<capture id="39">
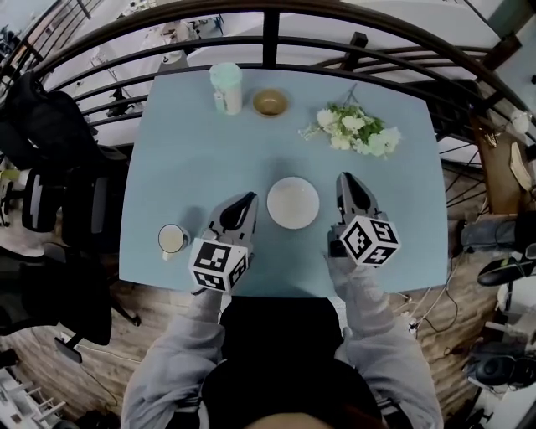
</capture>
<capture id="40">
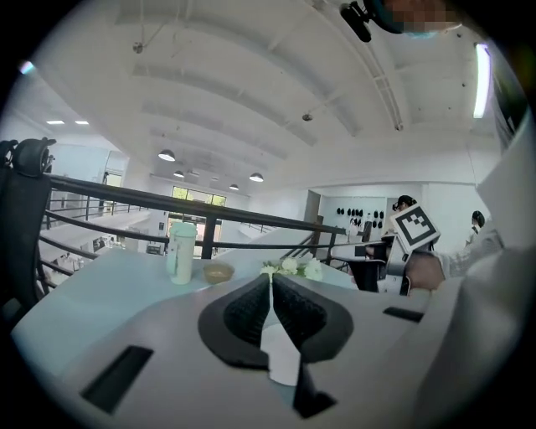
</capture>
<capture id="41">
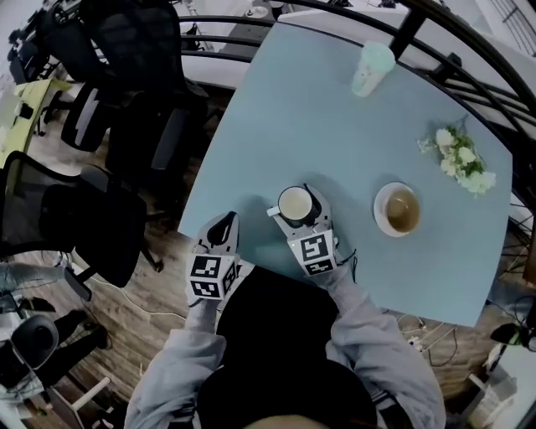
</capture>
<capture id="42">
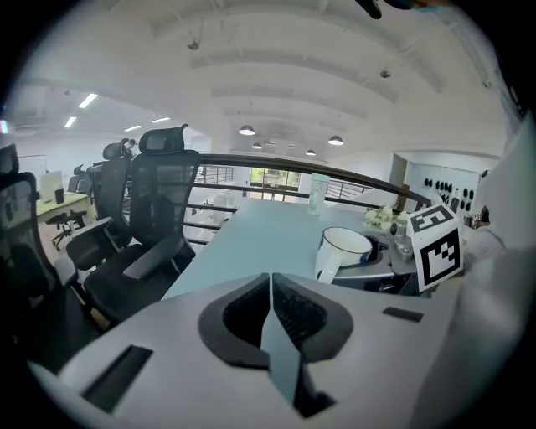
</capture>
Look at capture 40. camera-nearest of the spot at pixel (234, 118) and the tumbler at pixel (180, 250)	the tumbler at pixel (180, 250)
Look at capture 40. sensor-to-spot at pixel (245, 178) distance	6.36m
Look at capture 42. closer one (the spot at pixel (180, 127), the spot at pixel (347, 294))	the spot at pixel (347, 294)
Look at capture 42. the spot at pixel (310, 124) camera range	4.39m
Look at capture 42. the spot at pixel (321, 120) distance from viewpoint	4.00m
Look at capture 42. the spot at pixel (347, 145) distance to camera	4.47m
